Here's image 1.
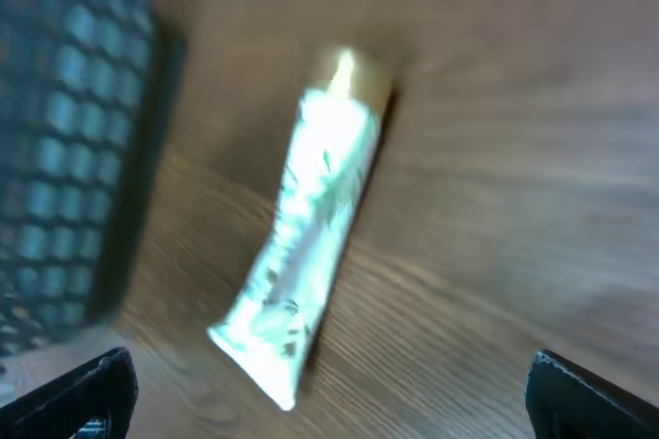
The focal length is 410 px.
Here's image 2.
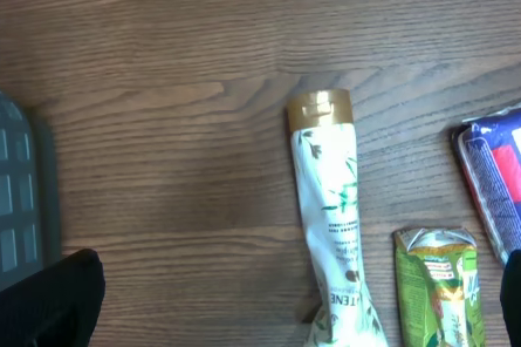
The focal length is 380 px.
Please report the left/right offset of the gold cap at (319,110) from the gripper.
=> It comes to 1.7 centimeters to the right.
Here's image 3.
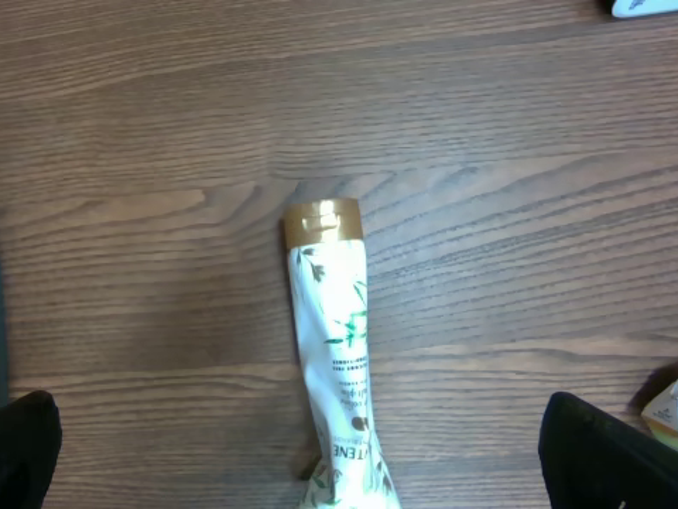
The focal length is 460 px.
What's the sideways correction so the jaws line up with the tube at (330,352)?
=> Should be 2.3 centimeters to the right.
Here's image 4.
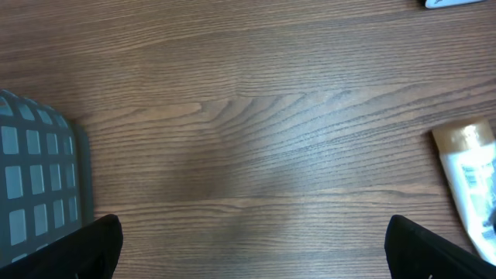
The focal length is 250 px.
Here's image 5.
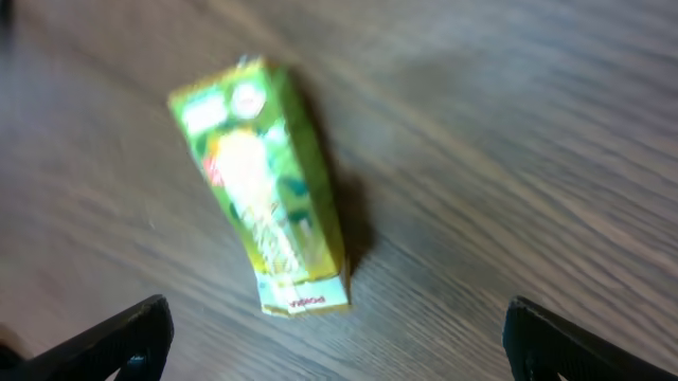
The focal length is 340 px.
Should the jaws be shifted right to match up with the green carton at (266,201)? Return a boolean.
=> False
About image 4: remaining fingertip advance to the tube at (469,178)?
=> 15.8 centimeters forward.
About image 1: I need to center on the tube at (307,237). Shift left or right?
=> For the tube at (307,237), it's left.
